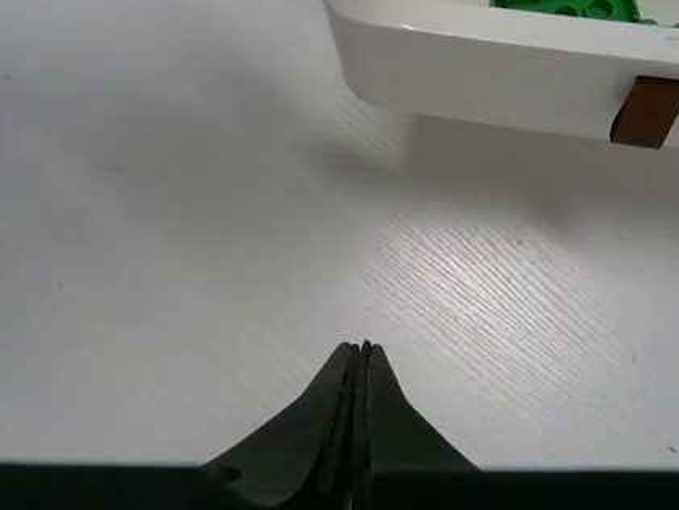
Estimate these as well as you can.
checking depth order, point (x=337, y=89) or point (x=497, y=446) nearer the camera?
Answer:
Point (x=497, y=446).
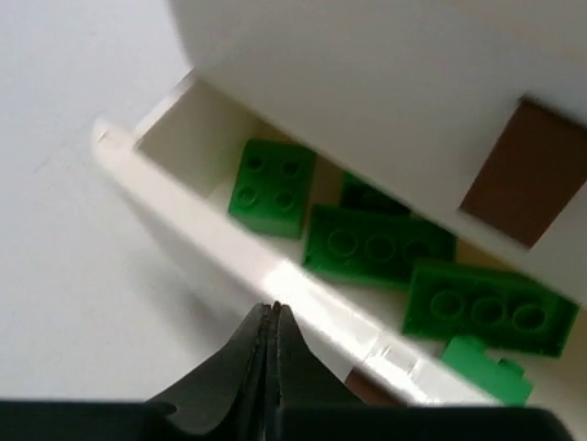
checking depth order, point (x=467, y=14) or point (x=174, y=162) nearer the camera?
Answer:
Point (x=467, y=14).
